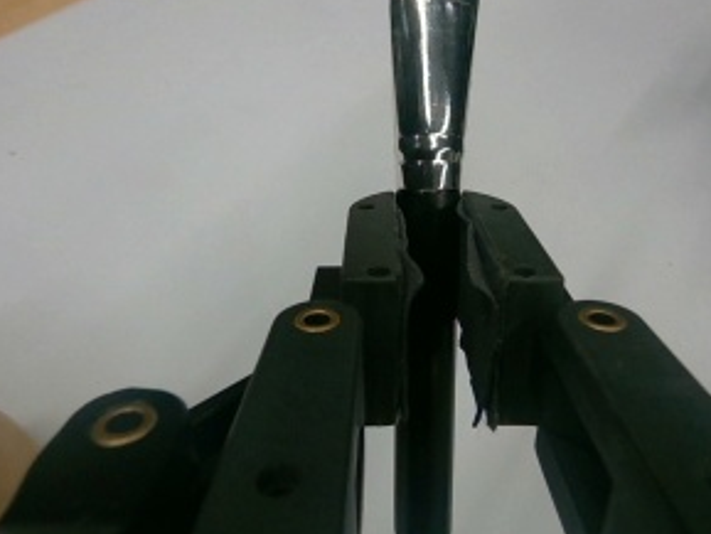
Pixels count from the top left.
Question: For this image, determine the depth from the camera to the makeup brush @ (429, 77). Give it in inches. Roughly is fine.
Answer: 3 inches, roughly.

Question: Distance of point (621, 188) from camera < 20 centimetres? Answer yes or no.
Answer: no

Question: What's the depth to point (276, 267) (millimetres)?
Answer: Close to 238 millimetres.

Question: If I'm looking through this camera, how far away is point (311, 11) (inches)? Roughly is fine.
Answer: 13 inches or so.

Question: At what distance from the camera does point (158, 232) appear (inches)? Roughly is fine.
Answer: 10 inches.

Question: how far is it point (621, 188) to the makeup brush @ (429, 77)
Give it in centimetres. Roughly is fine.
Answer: It comes to 22 centimetres.

